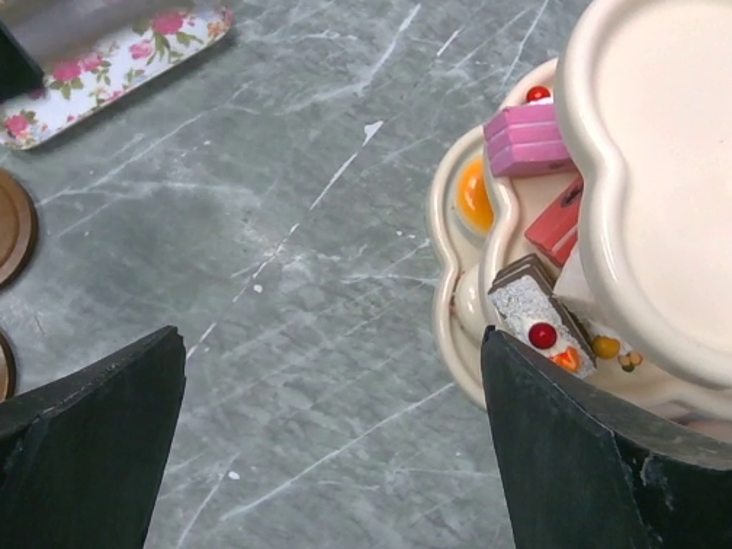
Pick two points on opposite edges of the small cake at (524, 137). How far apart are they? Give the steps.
True size ≈ 4.0 cm
Edges: (518, 107), (533, 176)
Apparent size = √((533 − 518)² + (176 − 107)²) = 71 px
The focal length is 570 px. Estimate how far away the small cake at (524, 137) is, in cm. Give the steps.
Distance from the camera = focal length × true size / apparent size = 570 × 4.0 / 71 = 32.1 cm
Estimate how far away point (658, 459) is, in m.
0.066
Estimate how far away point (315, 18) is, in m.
0.491
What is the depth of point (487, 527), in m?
0.434
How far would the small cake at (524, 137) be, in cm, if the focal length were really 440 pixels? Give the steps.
Distance from the camera = focal length × true size / apparent size = 440 × 4.0 / 71 = 24.8 cm
